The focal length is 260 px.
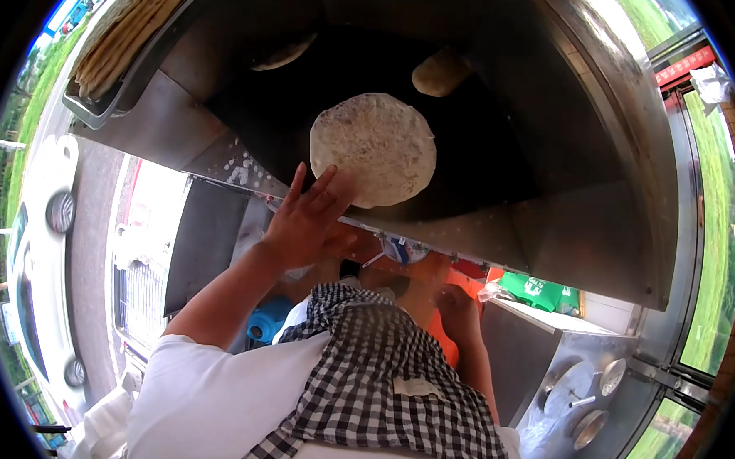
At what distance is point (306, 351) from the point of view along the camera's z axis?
9.15 inches

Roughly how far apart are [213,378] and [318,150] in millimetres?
371

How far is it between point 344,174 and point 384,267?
84.4cm

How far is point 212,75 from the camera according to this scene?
30.6 cm

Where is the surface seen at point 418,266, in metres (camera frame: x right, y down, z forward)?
(0.237, 0.173, 1.169)

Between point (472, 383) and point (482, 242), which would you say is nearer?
point (472, 383)

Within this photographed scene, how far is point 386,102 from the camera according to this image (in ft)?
1.384

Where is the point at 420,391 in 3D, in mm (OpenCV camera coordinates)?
(51, 156, 207)

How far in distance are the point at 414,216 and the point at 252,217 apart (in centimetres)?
71.9

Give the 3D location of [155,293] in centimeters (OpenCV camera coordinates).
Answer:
(-69.5, 20.0, 60.2)

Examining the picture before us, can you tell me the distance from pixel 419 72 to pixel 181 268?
2.467 ft

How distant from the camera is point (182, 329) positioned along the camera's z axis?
0.878 feet

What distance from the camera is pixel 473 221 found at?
0.456 metres

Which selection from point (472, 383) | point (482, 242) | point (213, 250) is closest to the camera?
point (472, 383)

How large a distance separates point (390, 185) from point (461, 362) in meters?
0.349

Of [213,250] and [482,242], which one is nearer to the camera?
[482,242]

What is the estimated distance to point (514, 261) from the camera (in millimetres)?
465

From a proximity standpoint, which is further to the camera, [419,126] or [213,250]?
[213,250]

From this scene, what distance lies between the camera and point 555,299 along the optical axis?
3.884 ft

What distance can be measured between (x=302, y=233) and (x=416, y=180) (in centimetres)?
20.3

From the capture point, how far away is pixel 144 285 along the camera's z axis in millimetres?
595

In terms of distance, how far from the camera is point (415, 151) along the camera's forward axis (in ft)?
1.374

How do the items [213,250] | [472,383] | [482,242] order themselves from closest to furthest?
[472,383] < [482,242] < [213,250]
